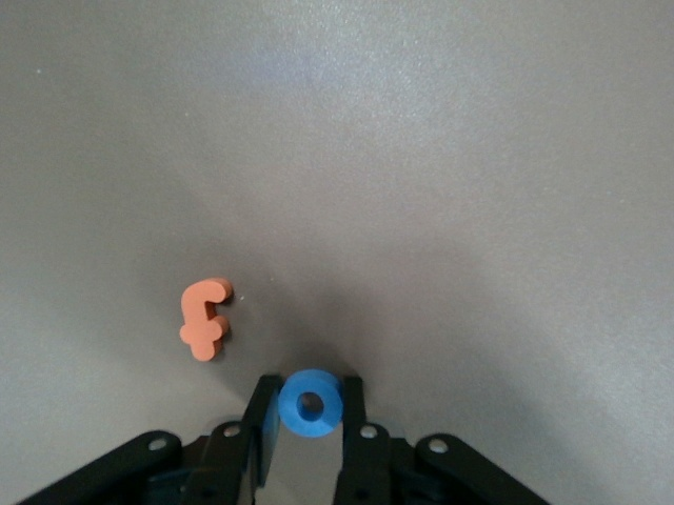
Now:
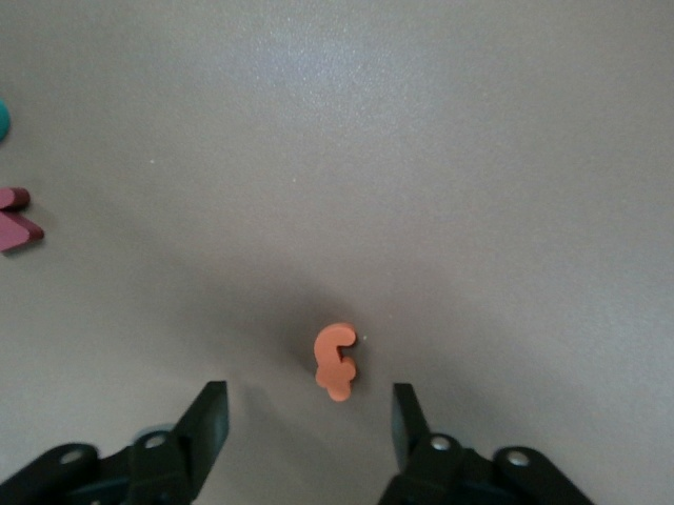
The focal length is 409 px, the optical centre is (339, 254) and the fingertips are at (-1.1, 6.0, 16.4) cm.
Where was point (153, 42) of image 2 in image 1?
out of view
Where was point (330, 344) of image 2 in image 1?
[199, 298]
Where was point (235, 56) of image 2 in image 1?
out of view
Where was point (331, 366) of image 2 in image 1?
[197, 322]
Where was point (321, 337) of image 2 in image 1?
[191, 289]
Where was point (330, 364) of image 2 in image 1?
[196, 320]
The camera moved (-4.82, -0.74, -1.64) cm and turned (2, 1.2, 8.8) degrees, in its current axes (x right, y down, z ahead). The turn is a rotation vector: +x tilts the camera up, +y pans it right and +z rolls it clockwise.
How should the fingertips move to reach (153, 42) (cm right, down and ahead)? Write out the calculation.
Match in image 1: out of view, so can't triangulate
Depth by eye: about 16.5 cm
Right of the camera: about -7.6 cm
Down from the camera: about -8.7 cm
From the fingertips = (right, down, depth) - fingertips = (-7.6, -8.7, 16.5) - (-1.1, 6.0, 16.4) = (-6.5, -14.7, 0.1) cm
Between the fingers? no
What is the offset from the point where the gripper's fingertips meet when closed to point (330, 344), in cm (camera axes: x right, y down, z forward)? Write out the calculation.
Match in image 1: (199, 298)
Lens distortion: small
Corrected for the turn = (199, 298) rotated by (-2, -1.2, -8.8) degrees = (198, 335)
Parallax in x = 198 - 330 = -132 px
Pixels from centre = 198 - 339 = -141 px
Depth = (focal length * move right - pixels from centre * move ahead) / parallax = (409 * (-4.82) - (-141) * (-1.64)) / (-132) = (-1971.38 - 231.24) / (-132) = -2202.62 / (-132) = 16.7 cm
Right of the camera = (x - centre x) * depth / focal length = (330 - 339) * 16.7 / 409 = -0.4 cm
Down from the camera = (y - centre y) * depth / focal length = (344 - 254) * 16.7 / 409 = 3.7 cm
From the fingertips = (right, down, depth) - fingertips = (-0.4, 3.7, 16.7) - (-1.1, 6.0, 16.4) = (0.7, -2.3, 0.3) cm
Between the fingers? no
